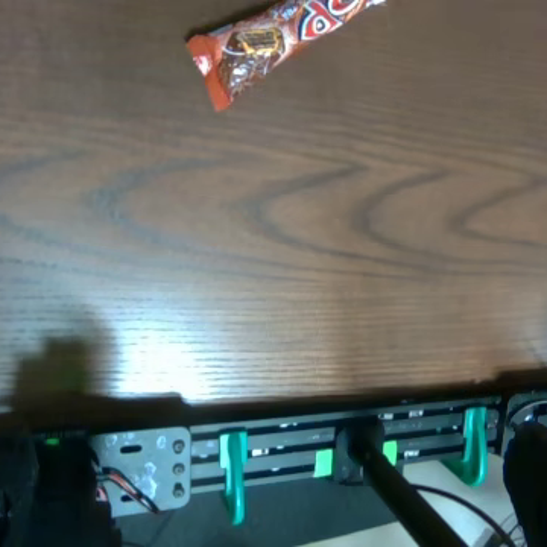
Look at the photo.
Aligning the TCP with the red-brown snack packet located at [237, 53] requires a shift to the left.
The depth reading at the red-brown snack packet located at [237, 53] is 35 cm.
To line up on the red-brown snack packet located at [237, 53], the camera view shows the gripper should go up.
